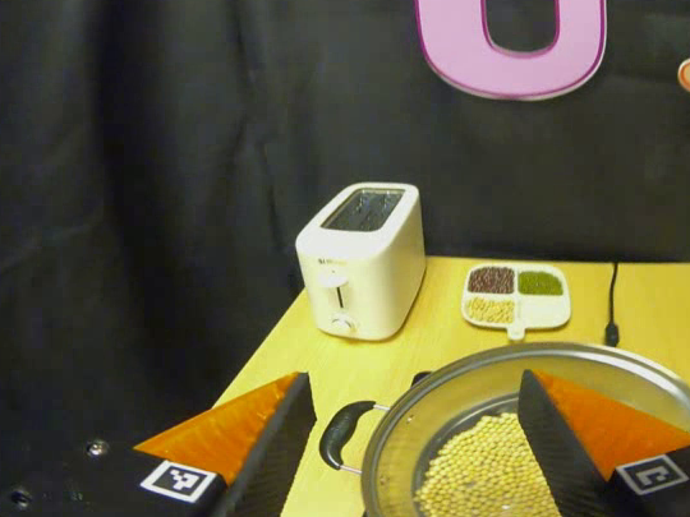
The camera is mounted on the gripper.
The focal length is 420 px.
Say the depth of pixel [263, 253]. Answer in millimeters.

737 mm

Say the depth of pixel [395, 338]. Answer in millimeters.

528 mm

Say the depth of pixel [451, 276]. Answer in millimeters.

627 mm

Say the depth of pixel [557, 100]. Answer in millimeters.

453 mm

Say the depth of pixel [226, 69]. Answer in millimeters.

575 mm

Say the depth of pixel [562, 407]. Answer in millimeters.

106 mm

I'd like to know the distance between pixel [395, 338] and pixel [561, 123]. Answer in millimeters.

404 mm

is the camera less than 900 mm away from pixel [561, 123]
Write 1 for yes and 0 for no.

1

